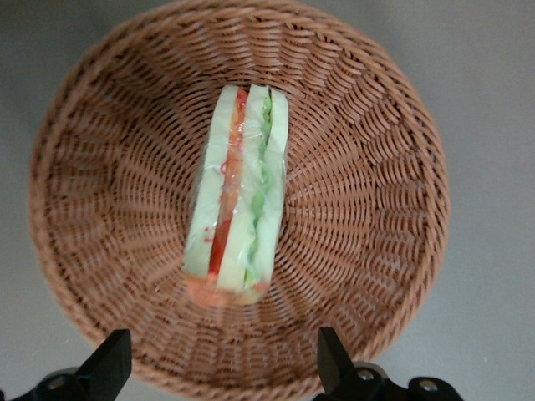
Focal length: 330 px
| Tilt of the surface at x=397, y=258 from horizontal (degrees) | 57 |
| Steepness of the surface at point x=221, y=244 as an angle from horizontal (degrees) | 14 |
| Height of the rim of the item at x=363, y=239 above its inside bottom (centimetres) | 4.1 |
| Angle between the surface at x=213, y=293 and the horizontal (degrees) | 29 |
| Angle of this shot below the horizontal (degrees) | 81 |
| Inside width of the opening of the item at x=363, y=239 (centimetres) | 27.2 |
